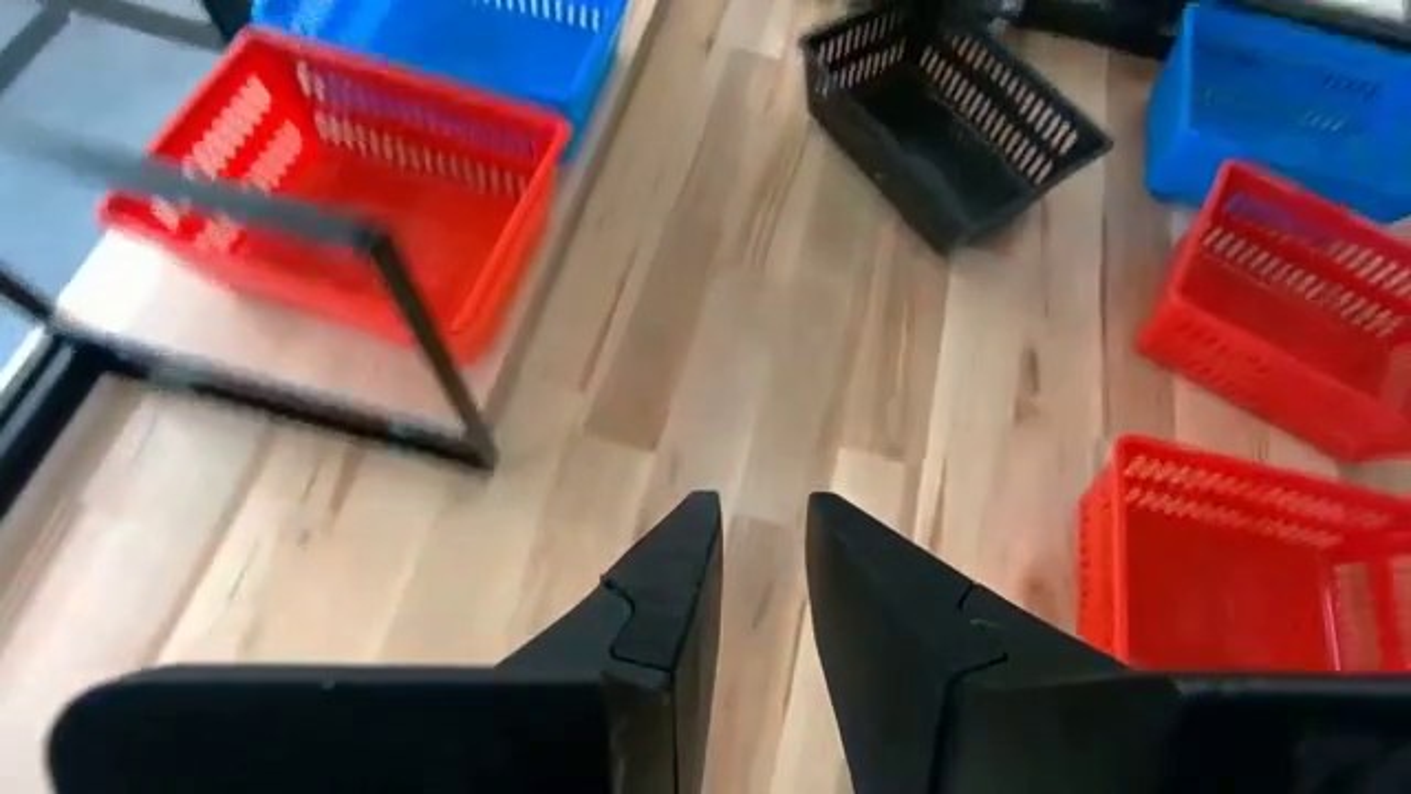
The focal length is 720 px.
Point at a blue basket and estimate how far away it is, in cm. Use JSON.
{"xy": [1282, 95], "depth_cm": 46.4}
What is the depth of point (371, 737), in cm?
3.4
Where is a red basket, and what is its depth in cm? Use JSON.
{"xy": [1282, 327], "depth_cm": 41.5}
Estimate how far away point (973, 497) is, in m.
0.363
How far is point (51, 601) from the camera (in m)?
0.312
